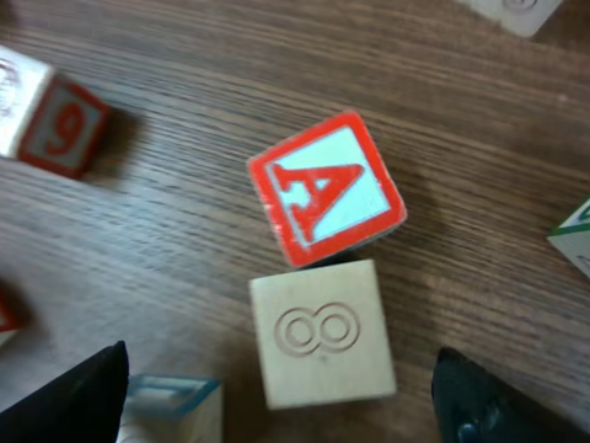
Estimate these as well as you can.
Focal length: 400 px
Operator: I need to know which is nearer the camera, the spot at pixel [135, 300] or the spot at pixel [321, 311].
Robot: the spot at pixel [321, 311]
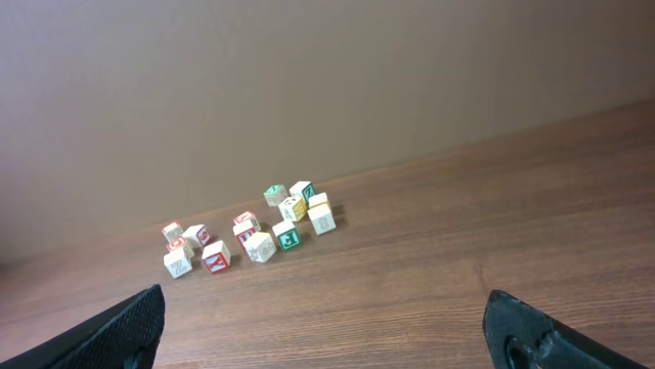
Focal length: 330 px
Operator: I need to know which is nearer the camera, the spot at pixel [171, 150] or the spot at pixel [630, 228].
Robot: the spot at pixel [630, 228]
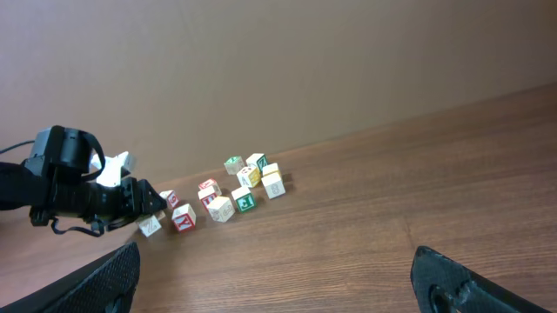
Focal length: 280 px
Operator: I need to know which is nearer the camera, the spot at pixel [437, 18] or the spot at pixel [266, 265].
Robot: the spot at pixel [266, 265]
